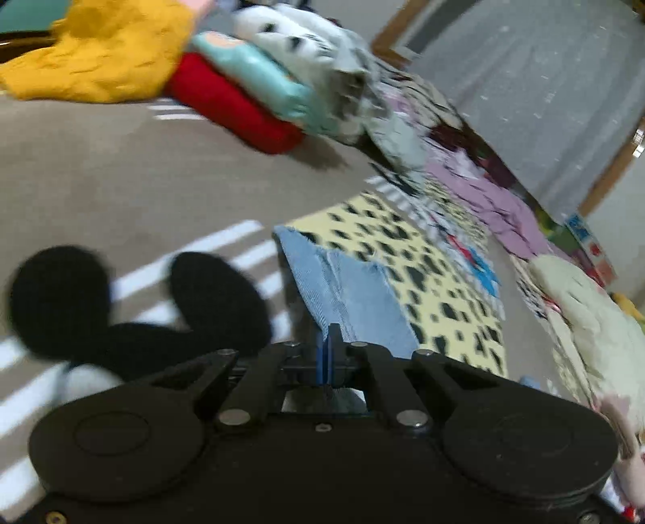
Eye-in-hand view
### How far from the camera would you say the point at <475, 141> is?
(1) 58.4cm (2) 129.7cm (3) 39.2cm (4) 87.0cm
(2) 129.7cm

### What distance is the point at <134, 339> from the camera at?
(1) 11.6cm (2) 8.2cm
(1) 11.6cm

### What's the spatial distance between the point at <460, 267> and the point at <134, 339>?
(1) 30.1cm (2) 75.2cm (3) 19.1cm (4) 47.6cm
(4) 47.6cm

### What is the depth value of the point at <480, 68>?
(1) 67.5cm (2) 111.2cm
(2) 111.2cm

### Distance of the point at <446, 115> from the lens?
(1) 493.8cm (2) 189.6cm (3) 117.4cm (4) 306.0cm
(3) 117.4cm

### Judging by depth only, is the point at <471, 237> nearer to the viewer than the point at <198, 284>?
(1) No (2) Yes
(1) No

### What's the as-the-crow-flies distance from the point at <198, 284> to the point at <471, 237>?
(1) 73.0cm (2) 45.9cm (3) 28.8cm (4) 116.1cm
(1) 73.0cm

